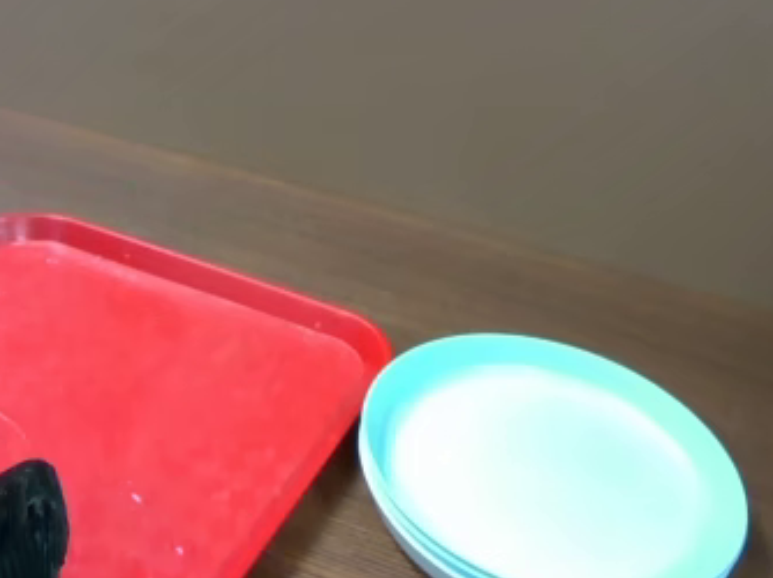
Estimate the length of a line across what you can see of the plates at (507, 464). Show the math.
Real size ~ 17.6 cm
Edges: (366, 394), (728, 575)
Size in pixels = sqrt((728 - 366)**2 + (575 - 394)**2) = 405 px
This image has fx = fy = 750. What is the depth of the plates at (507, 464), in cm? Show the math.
Depth = focal length * real size / size in pixels = 750 * 17.6 / 405 = 32.6 cm
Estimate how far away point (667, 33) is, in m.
0.552
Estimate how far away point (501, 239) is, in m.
0.630
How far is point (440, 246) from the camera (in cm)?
59.6
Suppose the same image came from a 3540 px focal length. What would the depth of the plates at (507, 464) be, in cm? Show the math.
Depth = focal length * real size / size in pixels = 3540 * 17.6 / 405 = 153.8 cm
